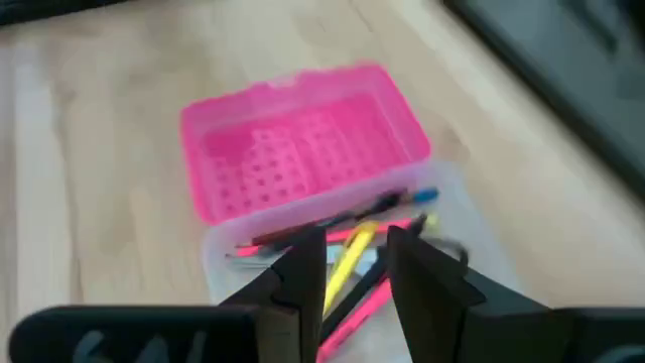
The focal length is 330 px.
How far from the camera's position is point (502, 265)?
25.5 cm

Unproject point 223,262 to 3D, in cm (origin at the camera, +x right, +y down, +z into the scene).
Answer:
(-8.0, 6.4, 26.0)

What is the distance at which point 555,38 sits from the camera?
14.59 inches

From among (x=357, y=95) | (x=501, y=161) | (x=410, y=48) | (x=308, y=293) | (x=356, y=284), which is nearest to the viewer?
(x=308, y=293)

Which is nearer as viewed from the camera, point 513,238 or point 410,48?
point 513,238

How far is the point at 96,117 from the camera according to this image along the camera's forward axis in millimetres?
329

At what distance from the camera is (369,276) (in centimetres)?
24.4

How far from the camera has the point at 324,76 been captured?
0.331 m

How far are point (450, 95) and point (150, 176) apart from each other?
310 millimetres

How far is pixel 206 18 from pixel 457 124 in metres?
0.321

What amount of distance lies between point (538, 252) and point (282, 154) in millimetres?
236

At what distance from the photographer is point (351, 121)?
1.066ft

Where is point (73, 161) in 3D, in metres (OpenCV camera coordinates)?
(-0.237, -0.020, 0.306)

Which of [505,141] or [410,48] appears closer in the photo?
[505,141]

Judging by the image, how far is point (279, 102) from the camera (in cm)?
32.8

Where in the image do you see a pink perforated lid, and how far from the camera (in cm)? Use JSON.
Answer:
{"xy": [302, 151], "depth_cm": 30.9}

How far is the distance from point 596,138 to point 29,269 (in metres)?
0.519

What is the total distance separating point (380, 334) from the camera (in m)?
0.238
